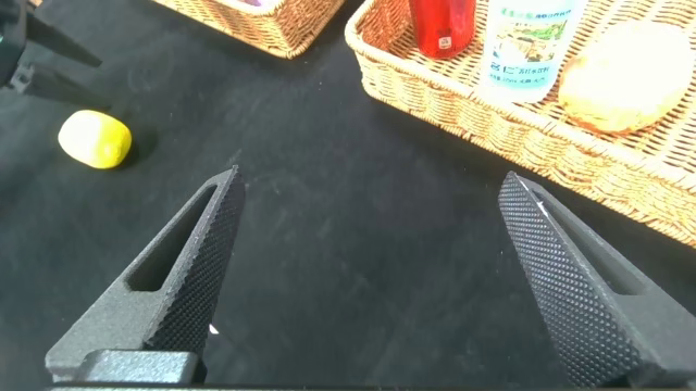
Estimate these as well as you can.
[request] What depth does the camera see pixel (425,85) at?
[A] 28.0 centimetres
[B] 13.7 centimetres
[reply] [A]
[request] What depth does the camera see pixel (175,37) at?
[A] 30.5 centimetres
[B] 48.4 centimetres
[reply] [B]
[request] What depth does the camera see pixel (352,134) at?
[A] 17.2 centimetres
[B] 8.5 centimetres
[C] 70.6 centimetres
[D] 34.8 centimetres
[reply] [D]
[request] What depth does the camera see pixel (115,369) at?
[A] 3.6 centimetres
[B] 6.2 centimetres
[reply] [B]
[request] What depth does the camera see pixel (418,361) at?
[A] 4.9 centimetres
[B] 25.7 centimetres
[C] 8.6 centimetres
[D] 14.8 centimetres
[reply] [B]
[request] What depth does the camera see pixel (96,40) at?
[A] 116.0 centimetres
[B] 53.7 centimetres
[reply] [B]
